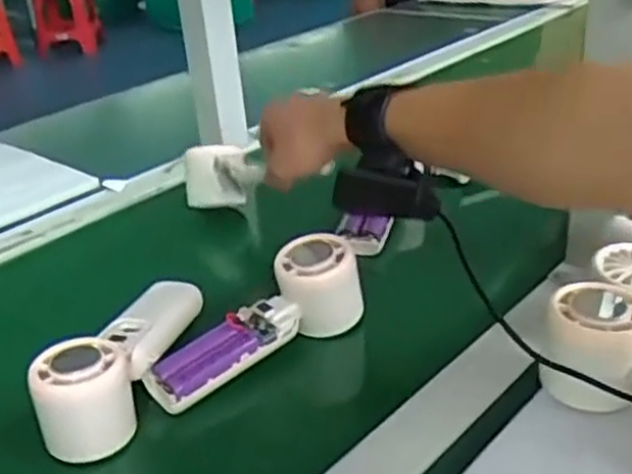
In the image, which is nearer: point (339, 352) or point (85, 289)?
point (339, 352)

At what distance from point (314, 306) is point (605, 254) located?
191mm

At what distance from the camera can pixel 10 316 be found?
63.6cm

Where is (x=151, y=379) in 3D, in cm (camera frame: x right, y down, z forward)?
(-10.7, 9.3, 49.3)

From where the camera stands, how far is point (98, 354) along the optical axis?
45.4 cm

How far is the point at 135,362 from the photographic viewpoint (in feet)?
1.59

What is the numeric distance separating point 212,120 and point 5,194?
234mm

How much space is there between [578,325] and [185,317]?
269mm

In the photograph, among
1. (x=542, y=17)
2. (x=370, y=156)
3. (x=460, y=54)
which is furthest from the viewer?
(x=542, y=17)

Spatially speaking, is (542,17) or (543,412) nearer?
(543,412)

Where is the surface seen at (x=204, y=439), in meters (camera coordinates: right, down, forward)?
(-0.073, 0.133, 0.499)

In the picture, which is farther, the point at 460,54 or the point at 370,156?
the point at 460,54

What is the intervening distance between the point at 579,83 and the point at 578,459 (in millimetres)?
194

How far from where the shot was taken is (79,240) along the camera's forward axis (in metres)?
0.68

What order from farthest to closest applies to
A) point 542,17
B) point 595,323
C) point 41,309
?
1. point 542,17
2. point 41,309
3. point 595,323

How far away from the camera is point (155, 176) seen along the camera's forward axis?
812 millimetres

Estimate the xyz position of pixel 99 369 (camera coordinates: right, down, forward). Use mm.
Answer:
(-127, 77, 441)

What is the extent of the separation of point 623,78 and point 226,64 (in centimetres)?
52.3

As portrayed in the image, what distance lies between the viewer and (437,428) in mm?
449

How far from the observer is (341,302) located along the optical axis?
0.53 metres

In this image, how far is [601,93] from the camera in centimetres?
36.8

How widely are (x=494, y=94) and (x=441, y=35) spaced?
3.428ft

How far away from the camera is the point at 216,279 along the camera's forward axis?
73.5cm
